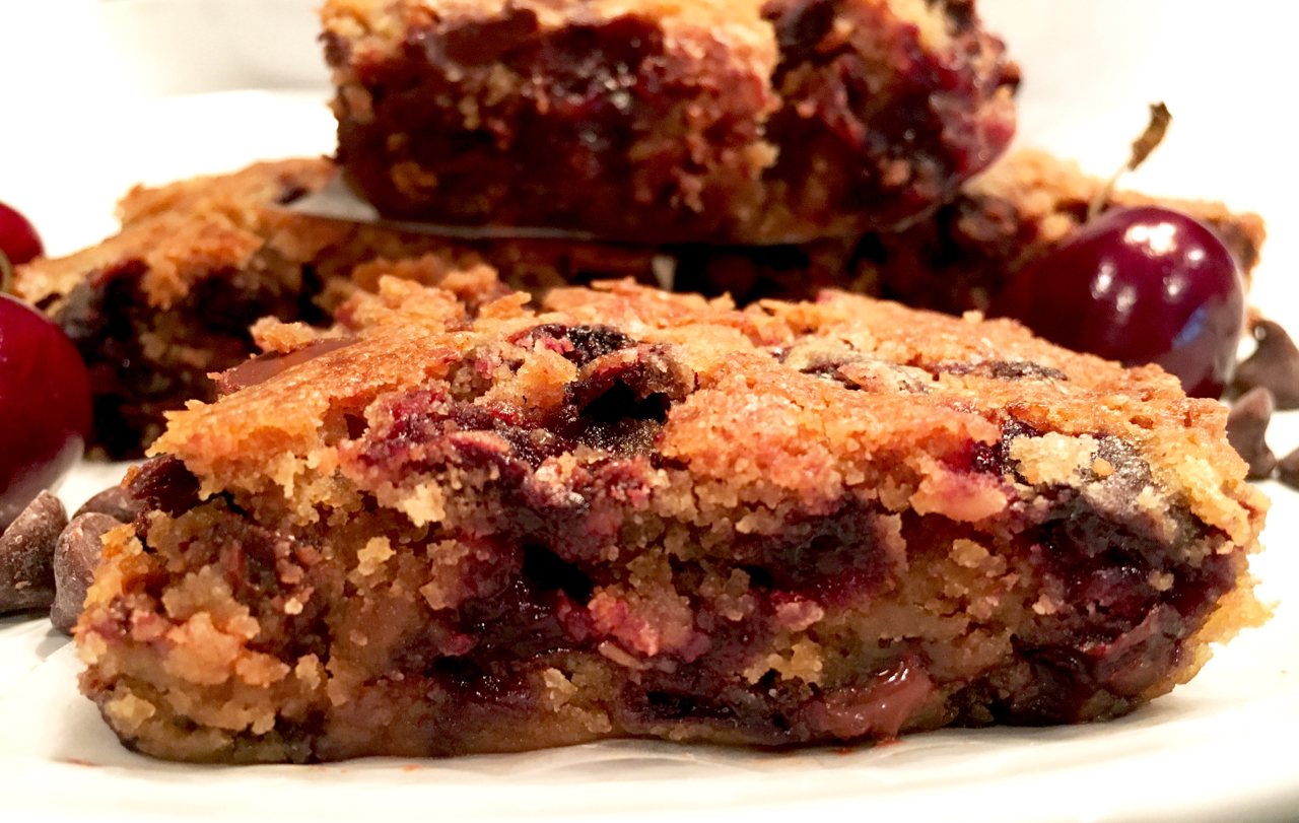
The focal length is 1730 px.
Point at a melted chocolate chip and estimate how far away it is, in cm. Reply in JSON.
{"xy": [273, 365], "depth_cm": 13.5}
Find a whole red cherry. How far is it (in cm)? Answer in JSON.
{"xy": [1138, 295], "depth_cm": 18.6}
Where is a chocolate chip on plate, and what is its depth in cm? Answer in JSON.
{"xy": [77, 565], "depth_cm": 13.9}
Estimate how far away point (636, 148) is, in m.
0.179
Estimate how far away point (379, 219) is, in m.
0.188
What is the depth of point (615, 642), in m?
0.122
